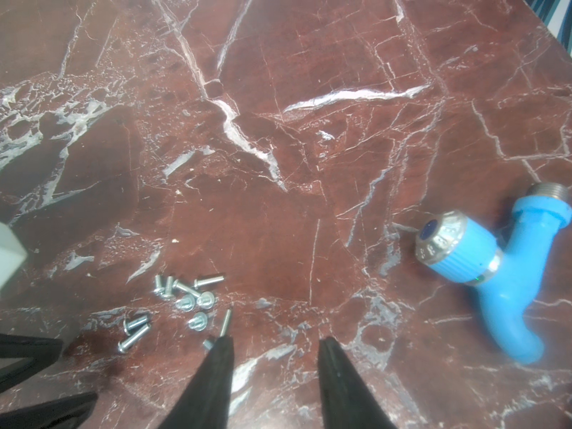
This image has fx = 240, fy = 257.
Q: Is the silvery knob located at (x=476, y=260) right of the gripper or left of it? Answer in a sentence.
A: Horizontally, the silvery knob located at (x=476, y=260) is offset from the gripper to the right.
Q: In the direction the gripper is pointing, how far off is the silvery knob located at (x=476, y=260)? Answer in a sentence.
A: Counting only the direction the gripper points, the silvery knob located at (x=476, y=260) is ahead of the jaw tips by 5.4 cm.
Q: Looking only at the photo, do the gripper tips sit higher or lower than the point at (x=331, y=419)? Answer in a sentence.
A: In the photo, the gripper tips appear higher than the point at (x=331, y=419).
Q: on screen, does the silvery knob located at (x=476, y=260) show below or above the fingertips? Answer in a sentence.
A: In the shot, the silvery knob located at (x=476, y=260) is above the fingertips.
